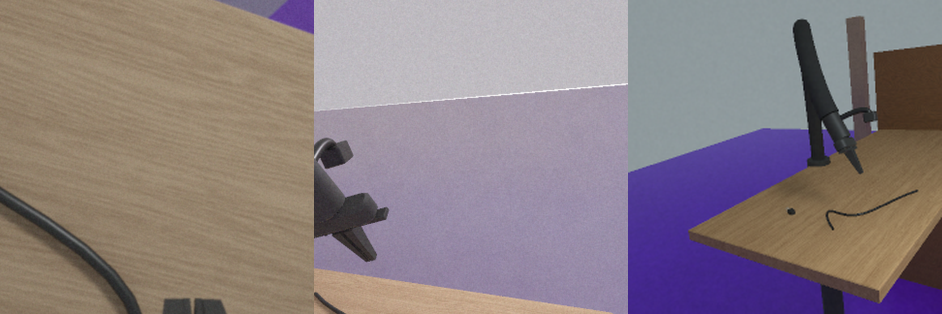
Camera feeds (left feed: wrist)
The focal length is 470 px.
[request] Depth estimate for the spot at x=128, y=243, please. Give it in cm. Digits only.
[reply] 22.7
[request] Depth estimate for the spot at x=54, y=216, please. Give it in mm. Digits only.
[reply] 221
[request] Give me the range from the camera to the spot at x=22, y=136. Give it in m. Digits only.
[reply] 0.222
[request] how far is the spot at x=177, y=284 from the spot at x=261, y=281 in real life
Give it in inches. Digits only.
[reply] 1.7
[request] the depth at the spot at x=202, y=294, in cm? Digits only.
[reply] 23.1
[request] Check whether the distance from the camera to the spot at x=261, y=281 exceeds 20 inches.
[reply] nope
